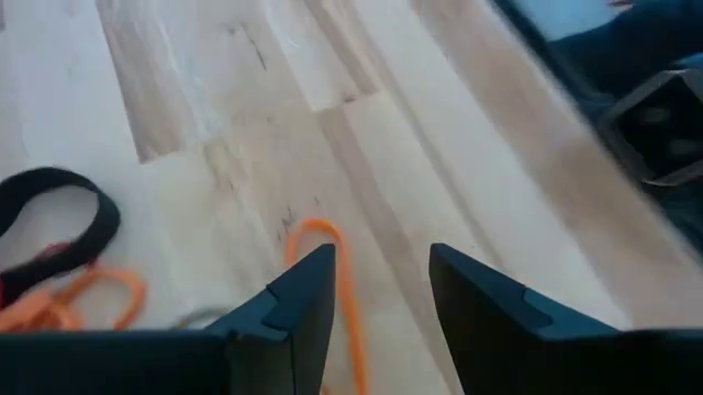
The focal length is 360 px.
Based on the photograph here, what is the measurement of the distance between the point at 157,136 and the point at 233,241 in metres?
0.069

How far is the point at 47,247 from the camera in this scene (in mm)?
149

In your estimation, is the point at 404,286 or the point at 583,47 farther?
the point at 583,47

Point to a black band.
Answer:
(66,219)

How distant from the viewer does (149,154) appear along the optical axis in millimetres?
171

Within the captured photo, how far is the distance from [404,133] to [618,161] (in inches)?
4.54

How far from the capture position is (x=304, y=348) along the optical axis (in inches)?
2.57

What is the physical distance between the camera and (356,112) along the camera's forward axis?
0.190m

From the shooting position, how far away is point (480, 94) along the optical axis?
0.662 ft

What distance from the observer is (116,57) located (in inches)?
7.54

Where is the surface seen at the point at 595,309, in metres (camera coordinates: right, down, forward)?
(0.110, 0.050, 0.160)

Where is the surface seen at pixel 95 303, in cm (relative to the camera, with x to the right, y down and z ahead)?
(-10.5, 4.2, 14.2)

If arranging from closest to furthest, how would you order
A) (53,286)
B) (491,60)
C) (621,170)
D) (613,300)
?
(53,286)
(613,300)
(621,170)
(491,60)

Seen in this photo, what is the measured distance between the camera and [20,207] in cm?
15.5

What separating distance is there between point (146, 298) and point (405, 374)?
0.110 metres

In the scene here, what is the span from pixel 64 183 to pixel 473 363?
0.184m

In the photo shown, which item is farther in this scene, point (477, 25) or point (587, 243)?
point (477, 25)

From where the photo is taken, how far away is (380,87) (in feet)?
0.649
